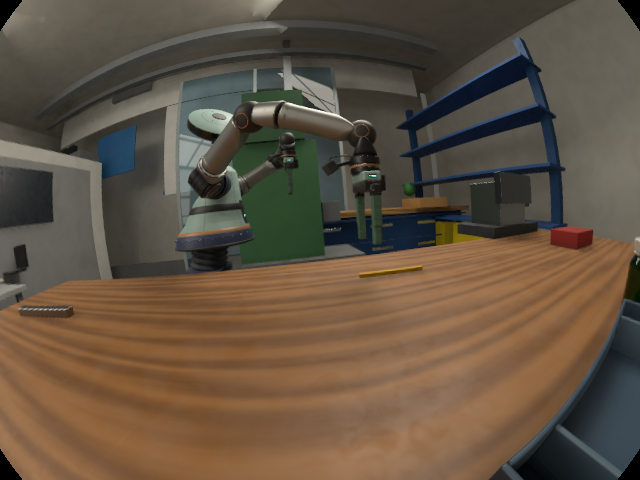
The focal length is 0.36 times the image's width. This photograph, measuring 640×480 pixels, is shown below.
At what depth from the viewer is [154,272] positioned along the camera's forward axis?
338.8cm

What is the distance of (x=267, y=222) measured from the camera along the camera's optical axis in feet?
6.380

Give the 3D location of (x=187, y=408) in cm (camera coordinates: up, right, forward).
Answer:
(-15.5, -12.2, 14.7)

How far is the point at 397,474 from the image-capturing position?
86 millimetres

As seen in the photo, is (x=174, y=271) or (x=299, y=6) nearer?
(x=299, y=6)

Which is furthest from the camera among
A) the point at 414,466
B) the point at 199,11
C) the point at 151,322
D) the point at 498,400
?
the point at 199,11

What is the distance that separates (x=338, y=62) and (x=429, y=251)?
4.391m

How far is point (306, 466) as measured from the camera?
101 mm

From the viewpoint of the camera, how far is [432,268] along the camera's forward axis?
522 millimetres

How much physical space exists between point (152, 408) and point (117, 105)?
219.59 inches

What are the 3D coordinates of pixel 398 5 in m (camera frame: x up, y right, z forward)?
(3.315, 1.110, 1.897)

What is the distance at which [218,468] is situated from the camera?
91 millimetres

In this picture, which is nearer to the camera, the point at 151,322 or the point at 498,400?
the point at 498,400

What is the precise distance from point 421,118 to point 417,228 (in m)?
1.675

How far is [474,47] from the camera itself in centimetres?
247.1

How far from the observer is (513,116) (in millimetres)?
1337

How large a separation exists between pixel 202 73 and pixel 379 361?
4.844 metres

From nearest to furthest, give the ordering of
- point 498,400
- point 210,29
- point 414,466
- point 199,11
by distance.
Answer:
point 414,466 → point 498,400 → point 199,11 → point 210,29

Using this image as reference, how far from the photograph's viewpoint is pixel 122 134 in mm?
2962

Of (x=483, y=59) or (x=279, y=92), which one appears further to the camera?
(x=483, y=59)

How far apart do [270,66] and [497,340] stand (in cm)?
463.0

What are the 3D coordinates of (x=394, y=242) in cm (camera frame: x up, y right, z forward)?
(-3.2, 94.3, 281.4)

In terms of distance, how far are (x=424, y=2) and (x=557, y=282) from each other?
3826 mm
